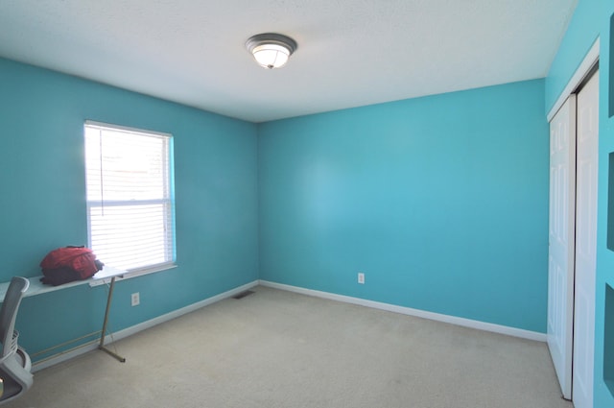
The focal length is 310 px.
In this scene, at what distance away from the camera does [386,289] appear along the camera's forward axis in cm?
371

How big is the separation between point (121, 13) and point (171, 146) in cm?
184

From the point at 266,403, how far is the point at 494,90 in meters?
3.33

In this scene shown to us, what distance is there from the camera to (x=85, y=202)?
9.19 ft

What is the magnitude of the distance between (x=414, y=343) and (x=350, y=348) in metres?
0.61

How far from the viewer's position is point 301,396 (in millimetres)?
2174

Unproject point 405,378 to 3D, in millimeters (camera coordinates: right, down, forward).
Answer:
(738, 1310, 2355)

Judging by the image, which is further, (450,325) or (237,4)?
(450,325)

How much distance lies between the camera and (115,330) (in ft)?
9.90

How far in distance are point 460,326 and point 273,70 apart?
3.08 meters

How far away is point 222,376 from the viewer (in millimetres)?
2416

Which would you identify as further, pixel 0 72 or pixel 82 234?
pixel 82 234

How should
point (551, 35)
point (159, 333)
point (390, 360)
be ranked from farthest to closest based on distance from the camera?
point (159, 333), point (390, 360), point (551, 35)

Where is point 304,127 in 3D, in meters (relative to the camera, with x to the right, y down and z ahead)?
(-0.03, -1.04, 4.25)

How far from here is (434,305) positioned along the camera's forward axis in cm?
342

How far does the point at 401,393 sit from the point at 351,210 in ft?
6.99

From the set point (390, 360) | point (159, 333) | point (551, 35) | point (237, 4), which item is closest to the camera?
point (237, 4)

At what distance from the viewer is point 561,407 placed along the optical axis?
2.01 meters

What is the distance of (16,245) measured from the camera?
2.41 metres

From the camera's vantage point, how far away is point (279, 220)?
4539 mm

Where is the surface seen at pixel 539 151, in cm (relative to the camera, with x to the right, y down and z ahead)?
(211, -48, 285)

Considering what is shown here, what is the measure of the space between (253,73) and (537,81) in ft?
8.36

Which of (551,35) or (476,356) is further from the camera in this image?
(476,356)
